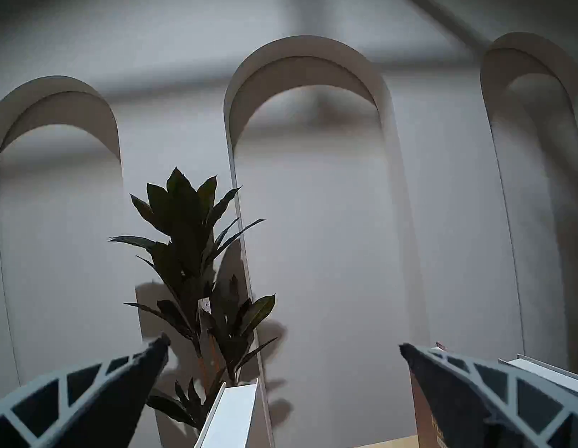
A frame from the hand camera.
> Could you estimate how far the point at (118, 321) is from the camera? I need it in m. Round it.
1.6 metres
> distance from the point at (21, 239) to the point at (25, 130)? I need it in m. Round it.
0.6 metres
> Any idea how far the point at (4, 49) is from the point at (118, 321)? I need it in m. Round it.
1.5 metres
